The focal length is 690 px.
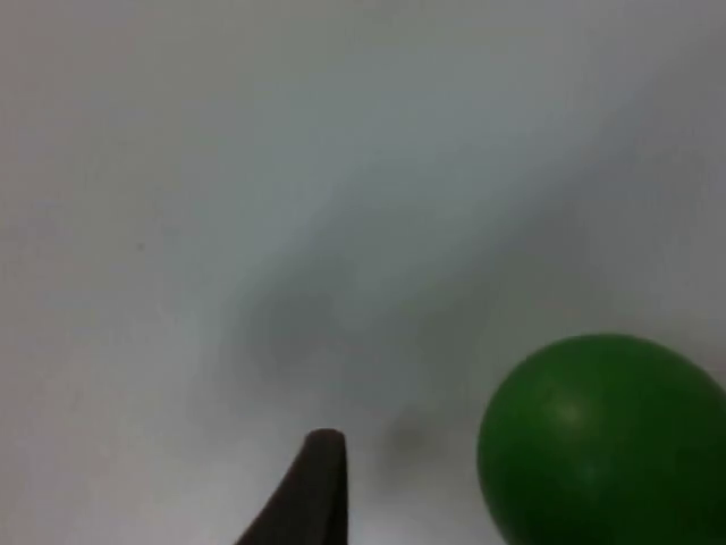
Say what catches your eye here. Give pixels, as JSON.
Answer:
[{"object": "green ball", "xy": [607, 441]}]

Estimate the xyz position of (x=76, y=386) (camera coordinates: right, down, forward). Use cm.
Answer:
(-5.6, 1.8, 13.6)

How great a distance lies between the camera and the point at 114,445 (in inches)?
5.41

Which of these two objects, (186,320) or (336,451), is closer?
(336,451)

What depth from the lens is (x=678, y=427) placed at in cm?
11.0

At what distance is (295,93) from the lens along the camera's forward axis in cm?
13.1

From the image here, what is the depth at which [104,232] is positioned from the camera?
0.133 meters

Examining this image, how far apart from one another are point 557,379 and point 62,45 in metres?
0.108

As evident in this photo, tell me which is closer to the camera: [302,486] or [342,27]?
[302,486]

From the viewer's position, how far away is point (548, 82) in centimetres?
13.0

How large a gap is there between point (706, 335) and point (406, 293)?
2.28 inches

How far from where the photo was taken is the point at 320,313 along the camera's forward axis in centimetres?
13.5

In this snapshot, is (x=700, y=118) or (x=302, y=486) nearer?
(x=302, y=486)

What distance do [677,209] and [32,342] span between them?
0.126 metres

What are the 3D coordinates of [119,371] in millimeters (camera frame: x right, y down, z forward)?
(-47, 16, 136)

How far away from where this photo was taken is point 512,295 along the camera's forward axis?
134 mm

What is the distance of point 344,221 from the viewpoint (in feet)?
0.436

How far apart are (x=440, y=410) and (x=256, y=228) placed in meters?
0.050
